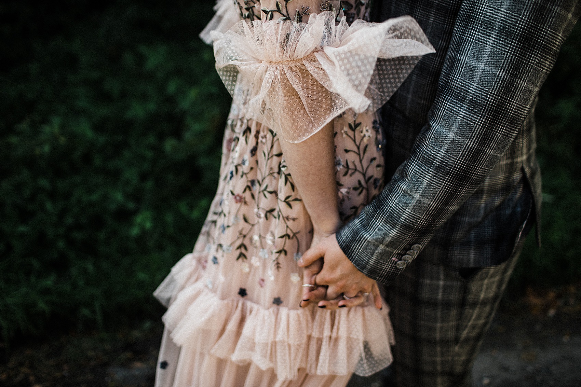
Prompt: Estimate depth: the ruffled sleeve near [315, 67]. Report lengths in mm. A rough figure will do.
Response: roughly 941 mm

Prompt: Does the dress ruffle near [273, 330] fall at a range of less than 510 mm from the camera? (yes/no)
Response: no

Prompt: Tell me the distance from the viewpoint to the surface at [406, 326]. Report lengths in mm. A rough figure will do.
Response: roughly 1214 mm

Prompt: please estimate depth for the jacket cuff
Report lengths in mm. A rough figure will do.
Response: roughly 985 mm

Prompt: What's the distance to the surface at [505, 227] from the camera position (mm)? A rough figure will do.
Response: roughly 1109 mm

